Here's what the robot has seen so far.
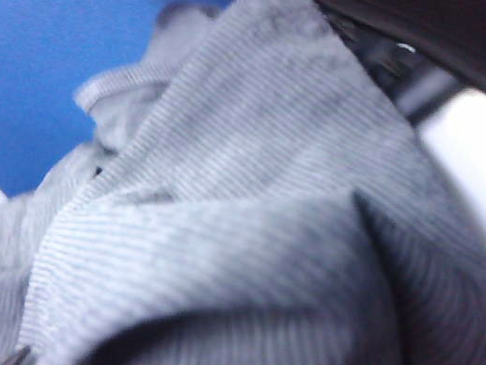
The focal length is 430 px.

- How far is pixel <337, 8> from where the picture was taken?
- 22.7 centimetres.
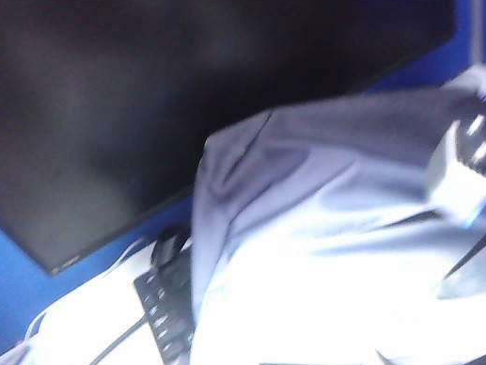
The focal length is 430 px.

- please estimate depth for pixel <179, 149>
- 49.0 centimetres.
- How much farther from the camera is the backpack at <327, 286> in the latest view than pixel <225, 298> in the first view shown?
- 27.1 centimetres.
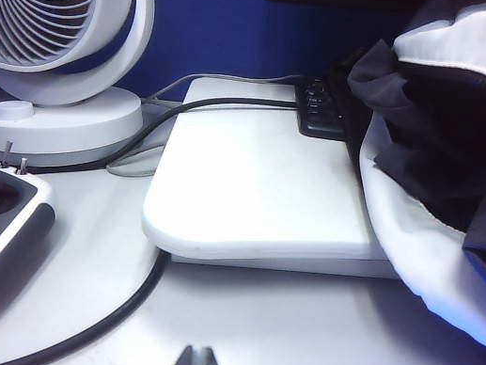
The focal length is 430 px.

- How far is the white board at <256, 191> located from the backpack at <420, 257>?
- 15.2 centimetres.
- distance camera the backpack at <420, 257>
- 26.2 centimetres.
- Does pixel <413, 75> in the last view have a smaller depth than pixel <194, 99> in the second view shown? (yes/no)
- Yes.
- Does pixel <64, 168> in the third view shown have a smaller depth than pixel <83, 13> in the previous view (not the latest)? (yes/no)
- No.
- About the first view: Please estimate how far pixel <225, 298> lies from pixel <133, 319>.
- 1.7 centimetres.
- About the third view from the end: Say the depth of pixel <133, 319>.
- 7.8 centimetres.
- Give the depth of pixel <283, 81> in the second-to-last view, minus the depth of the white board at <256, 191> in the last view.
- 13.3 centimetres.
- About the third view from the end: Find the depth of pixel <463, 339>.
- 10.6 centimetres.
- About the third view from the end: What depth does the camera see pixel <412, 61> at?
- 17.9 centimetres.
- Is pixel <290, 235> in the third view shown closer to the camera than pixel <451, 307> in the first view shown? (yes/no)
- No.
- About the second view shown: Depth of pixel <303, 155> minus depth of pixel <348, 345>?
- 9.7 centimetres.
